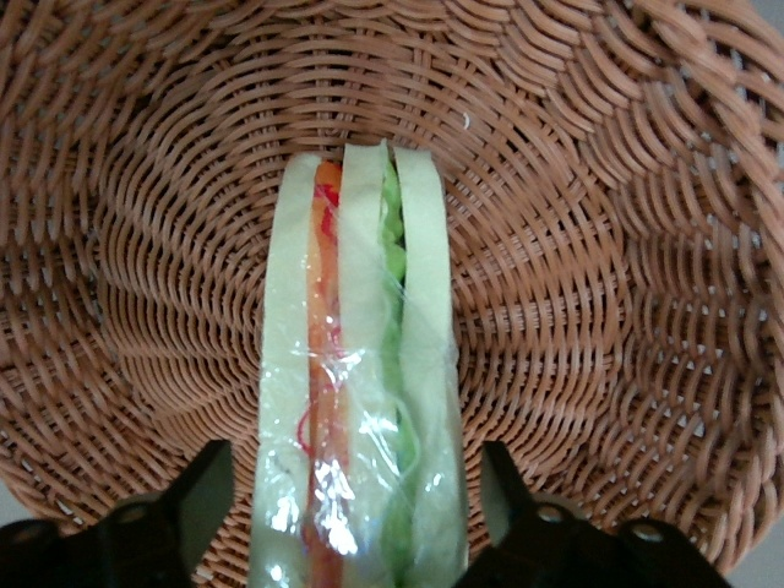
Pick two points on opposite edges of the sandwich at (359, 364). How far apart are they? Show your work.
Real size ≈ 4.9 cm
Edge pixels: (261, 364), (455, 364)
Apparent size = 455 − 261 = 194 px
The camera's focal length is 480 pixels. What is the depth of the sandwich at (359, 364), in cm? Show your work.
Distance = focal length × real size ÷ apparent size = 480 × 4.9 ÷ 194 = 12.1 cm
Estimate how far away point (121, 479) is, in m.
0.22
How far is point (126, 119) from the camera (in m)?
0.17
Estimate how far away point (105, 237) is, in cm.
18.9
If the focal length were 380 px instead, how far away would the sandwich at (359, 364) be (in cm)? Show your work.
Distance = focal length × real size ÷ apparent size = 380 × 4.9 ÷ 194 = 9.6 cm
